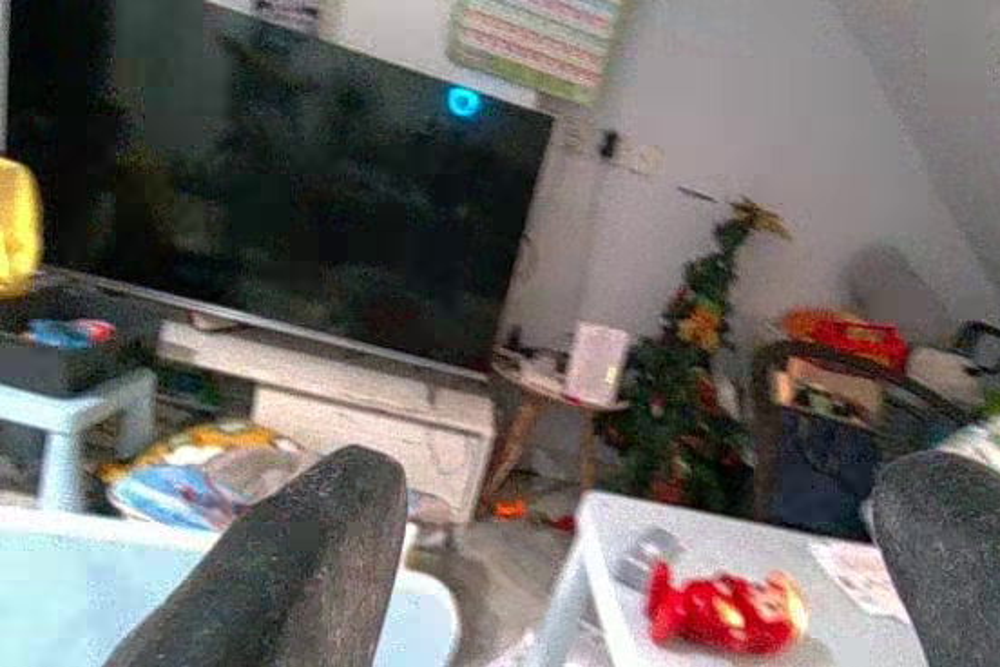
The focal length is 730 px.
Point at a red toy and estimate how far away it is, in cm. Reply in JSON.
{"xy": [734, 615], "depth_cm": 77.9}
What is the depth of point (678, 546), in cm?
100.2
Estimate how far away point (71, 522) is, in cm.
43.3
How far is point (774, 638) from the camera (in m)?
0.792
